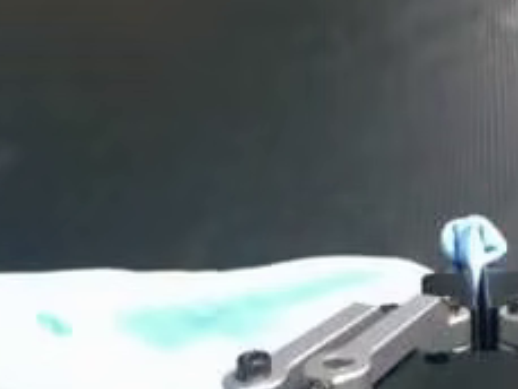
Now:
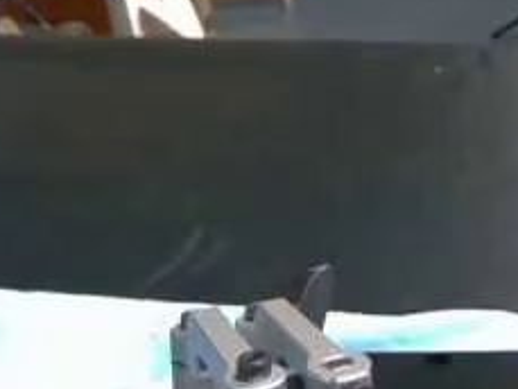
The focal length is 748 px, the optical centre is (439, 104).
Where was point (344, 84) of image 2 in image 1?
out of view
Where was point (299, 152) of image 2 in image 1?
[124, 37]
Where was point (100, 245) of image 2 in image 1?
out of view
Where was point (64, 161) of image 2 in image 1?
out of view
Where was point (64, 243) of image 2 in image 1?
out of view
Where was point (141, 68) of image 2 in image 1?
out of view
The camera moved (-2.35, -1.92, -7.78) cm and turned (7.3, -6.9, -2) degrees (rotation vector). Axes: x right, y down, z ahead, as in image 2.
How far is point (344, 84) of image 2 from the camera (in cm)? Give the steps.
Match in image 1: out of view, so can't triangulate
Depth by eye ≈ 53.3 cm
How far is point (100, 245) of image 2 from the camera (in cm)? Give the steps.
Match in image 1: out of view, so can't triangulate
Depth by eye ≈ 39.7 cm
